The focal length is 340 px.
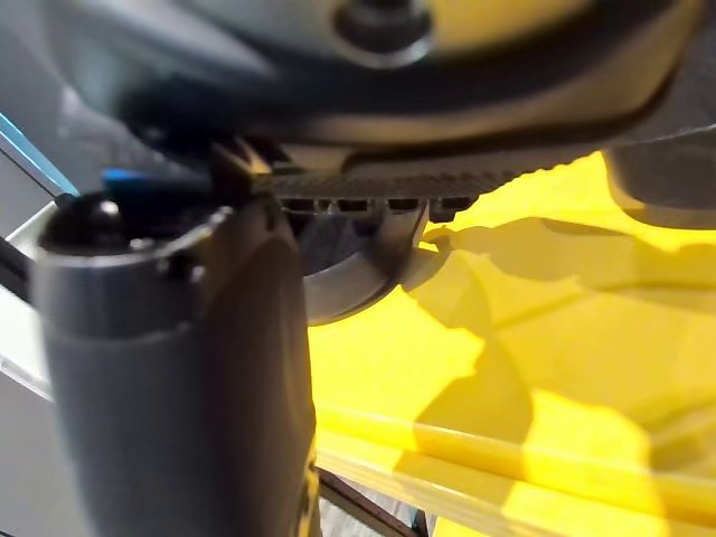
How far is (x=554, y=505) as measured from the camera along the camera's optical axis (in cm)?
10.1

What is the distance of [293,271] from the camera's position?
2.56 inches

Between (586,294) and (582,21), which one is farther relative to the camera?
(586,294)

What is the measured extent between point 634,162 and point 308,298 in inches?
6.50

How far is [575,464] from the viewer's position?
99 mm

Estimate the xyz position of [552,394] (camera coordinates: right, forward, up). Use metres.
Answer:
(0.067, 0.122, -0.043)

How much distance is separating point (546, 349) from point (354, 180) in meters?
0.113

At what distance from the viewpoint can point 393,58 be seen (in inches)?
1.76

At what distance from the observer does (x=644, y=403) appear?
106 mm

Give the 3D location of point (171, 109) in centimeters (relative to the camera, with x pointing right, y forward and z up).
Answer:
(-2.9, 4.8, 2.4)

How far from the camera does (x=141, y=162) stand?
4.9cm

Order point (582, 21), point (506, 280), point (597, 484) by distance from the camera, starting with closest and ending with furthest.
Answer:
point (582, 21) → point (597, 484) → point (506, 280)

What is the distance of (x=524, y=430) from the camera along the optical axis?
4.63 inches

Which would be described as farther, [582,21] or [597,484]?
[597,484]

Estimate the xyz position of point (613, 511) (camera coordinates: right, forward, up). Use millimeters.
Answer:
(67, 90, -64)

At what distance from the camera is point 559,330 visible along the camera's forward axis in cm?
13.8

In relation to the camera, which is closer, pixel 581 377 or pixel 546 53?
pixel 546 53

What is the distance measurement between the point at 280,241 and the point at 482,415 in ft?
0.355

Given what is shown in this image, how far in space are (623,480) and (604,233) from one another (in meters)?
0.113

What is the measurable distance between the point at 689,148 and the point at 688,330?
0.067 metres

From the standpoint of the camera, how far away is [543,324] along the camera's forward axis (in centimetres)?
14.3

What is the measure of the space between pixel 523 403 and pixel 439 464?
0.040m

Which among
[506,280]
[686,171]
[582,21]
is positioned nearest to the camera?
[582,21]
